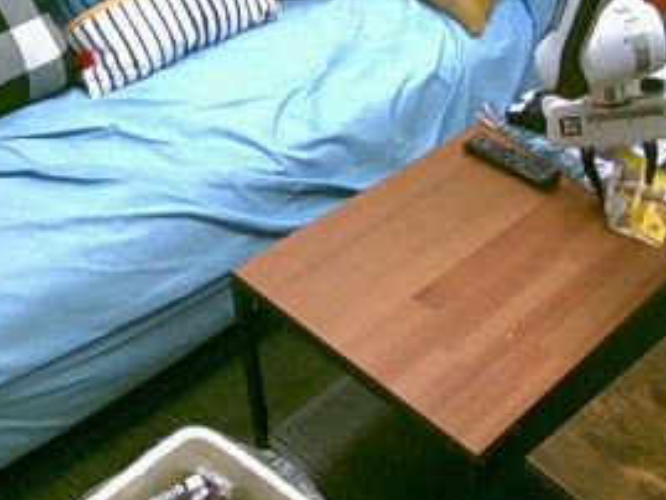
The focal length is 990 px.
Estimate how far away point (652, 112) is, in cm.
138.7
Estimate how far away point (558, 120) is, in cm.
142.0
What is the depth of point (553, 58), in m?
1.23
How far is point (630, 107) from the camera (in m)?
1.39
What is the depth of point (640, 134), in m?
1.40
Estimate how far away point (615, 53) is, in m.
1.23
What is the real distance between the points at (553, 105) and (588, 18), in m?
0.28
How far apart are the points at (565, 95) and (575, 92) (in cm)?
1.6
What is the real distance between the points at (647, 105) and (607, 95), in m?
0.07
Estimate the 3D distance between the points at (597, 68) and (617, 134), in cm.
21.4
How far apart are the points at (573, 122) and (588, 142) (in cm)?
3.7
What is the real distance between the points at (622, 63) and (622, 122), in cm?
18.4
